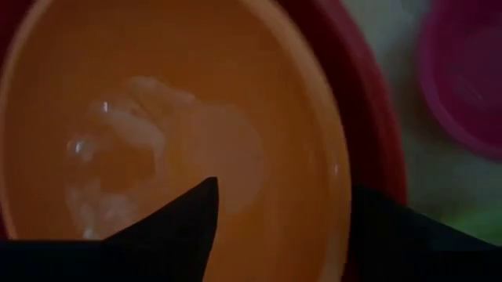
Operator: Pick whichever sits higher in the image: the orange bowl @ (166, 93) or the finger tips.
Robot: the orange bowl @ (166, 93)
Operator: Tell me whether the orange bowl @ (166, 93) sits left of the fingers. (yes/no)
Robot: yes
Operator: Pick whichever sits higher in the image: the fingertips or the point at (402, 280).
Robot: the fingertips
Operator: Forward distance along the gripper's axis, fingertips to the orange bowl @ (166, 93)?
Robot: 1.9 in
